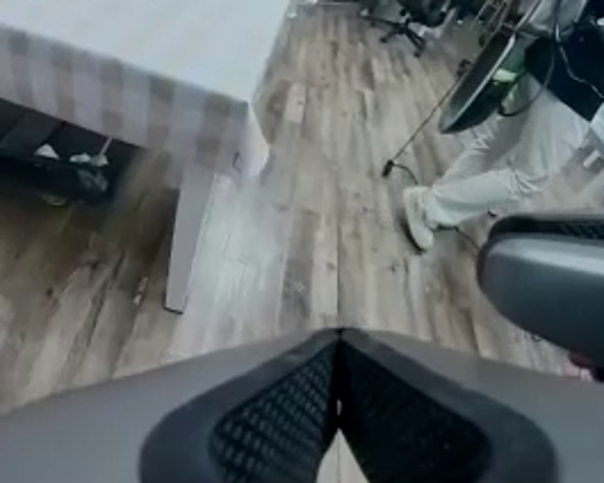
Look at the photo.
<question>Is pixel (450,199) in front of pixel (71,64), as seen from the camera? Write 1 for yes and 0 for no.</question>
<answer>0</answer>
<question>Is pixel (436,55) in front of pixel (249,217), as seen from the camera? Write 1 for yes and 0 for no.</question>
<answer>0</answer>
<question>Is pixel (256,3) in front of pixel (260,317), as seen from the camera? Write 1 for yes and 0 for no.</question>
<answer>1</answer>
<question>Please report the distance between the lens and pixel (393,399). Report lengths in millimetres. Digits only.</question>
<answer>85</answer>
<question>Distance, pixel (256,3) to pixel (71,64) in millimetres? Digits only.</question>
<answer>387</answer>
